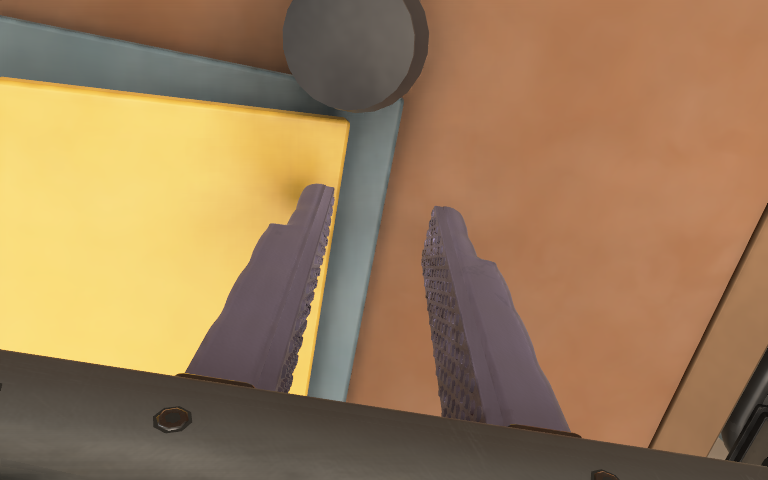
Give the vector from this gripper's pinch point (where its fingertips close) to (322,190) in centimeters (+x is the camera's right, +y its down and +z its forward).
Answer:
(-2.0, -1.2, -1.5)

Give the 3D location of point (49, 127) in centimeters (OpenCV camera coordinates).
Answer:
(-11.1, -3.7, 17.9)

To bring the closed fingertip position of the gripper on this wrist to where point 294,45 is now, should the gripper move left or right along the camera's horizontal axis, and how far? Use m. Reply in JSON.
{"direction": "left", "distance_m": 0.028}

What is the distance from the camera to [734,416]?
91.5cm

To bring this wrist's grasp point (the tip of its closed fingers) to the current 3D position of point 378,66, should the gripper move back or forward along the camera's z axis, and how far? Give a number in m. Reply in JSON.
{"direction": "back", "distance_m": 0.031}

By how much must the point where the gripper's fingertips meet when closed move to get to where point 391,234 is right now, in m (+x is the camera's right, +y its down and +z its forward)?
(0.005, 0.003, 0.044)

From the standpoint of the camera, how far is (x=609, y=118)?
0.223 metres

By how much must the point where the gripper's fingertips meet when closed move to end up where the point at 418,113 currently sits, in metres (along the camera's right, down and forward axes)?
(0.017, -0.048, 0.022)

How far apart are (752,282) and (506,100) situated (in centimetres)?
13.8

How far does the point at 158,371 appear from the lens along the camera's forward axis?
0.231 m

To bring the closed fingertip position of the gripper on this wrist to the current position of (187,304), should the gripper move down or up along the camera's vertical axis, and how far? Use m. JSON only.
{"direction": "down", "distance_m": 0.033}

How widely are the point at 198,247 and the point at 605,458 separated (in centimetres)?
17.4

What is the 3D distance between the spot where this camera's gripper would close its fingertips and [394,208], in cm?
4.1

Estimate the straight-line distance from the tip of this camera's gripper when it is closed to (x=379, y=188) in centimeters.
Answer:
3.3

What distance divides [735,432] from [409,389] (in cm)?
89.9

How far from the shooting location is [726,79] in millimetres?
213

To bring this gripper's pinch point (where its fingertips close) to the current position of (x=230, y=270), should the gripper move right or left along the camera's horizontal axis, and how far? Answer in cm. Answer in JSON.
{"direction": "left", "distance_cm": 6.1}

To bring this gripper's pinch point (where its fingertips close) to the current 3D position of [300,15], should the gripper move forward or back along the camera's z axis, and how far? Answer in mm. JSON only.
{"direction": "back", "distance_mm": 34}

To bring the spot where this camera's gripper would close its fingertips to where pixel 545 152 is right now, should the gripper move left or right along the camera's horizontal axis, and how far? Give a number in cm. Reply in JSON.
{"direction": "right", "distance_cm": 7.1}

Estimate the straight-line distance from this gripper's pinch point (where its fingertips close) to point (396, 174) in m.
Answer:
0.041
